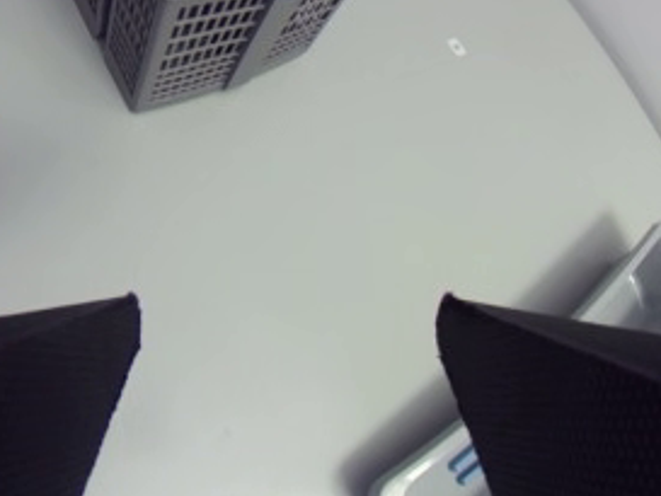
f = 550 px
Q: For my depth test, please say which of the spot at pixel column 204, row 279 and the spot at pixel column 591, row 66 is the farther object.
[A] the spot at pixel column 591, row 66
[B] the spot at pixel column 204, row 279
A: [A] the spot at pixel column 591, row 66
Q: What's the depth to the spot at pixel column 650, row 206?
[A] 53.7 centimeters
[B] 85.0 centimeters
[C] 21.4 centimeters
[D] 33.9 centimeters
A: [A] 53.7 centimeters
Q: Need depth of the spot at pixel column 219, row 364 from the camera.
[A] 30.1 centimeters
[B] 18.0 centimeters
A: [A] 30.1 centimeters
Q: What is the depth value of the spot at pixel column 71, row 189?
[A] 29.0 centimeters
[B] 54.6 centimeters
[C] 15.4 centimeters
A: [A] 29.0 centimeters
